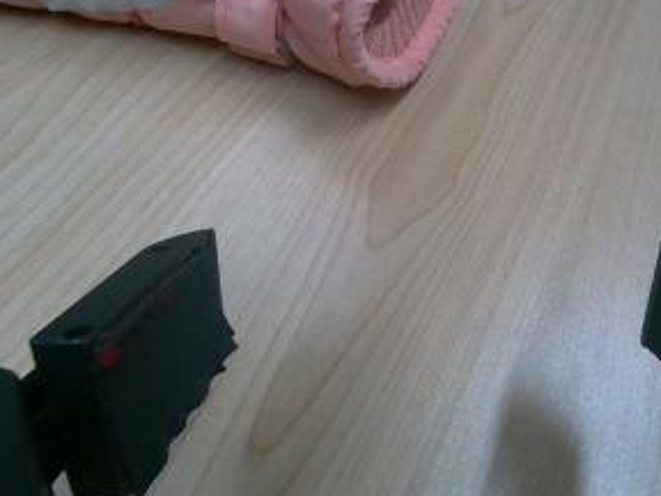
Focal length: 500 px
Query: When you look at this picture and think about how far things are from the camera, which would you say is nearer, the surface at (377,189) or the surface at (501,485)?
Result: surface at (501,485)
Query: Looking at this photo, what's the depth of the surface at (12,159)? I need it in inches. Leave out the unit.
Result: 6.2
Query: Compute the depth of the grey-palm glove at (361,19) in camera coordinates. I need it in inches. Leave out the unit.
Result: 5.4
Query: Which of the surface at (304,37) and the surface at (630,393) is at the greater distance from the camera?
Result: surface at (304,37)
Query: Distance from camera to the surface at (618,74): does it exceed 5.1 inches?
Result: yes
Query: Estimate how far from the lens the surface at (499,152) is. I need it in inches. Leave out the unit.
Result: 6.1
